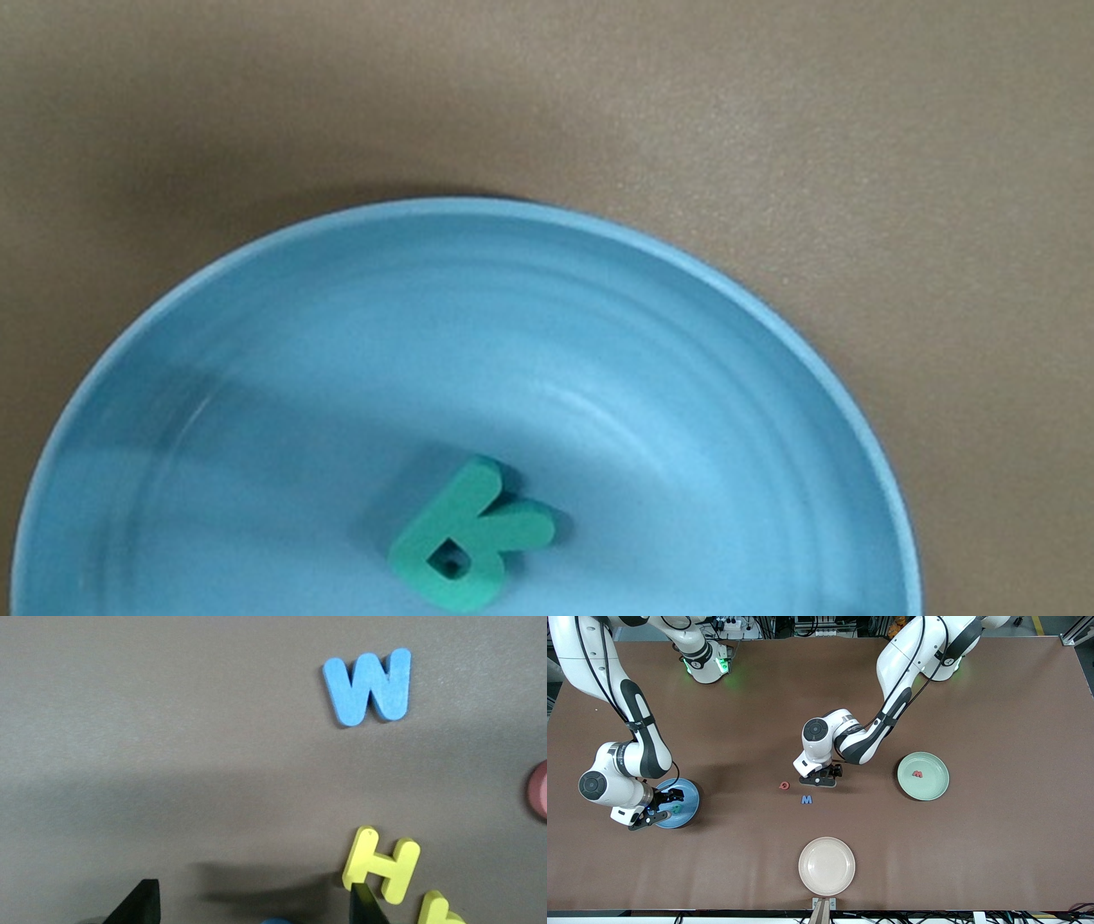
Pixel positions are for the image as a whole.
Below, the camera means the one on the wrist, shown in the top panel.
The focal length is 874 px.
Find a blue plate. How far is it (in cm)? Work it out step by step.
Location: (773, 476)
Edge pixels: (19, 539), (912, 539)
Size in the image = 912 - 19 = 893 px
Actual size ≈ 18.8 cm
Depth = focal length * actual size / size in the image = 874 * 18.8 / 893 = 18.4 cm
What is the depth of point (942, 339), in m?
0.20
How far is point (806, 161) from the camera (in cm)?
19.0
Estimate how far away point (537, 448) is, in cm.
20.0
